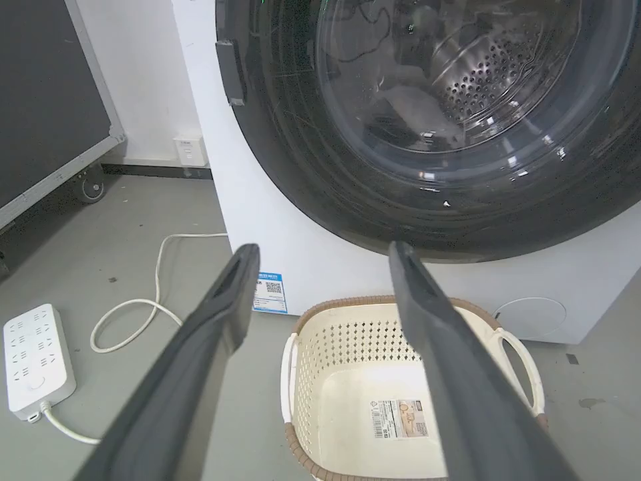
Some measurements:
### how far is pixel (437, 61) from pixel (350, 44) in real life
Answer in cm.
10.4 cm

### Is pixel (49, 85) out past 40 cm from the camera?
Yep

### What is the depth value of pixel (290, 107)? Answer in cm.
36.7 cm

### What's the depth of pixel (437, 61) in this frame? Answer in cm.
36.6 cm

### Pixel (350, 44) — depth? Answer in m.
0.355 m

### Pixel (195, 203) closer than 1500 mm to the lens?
Yep

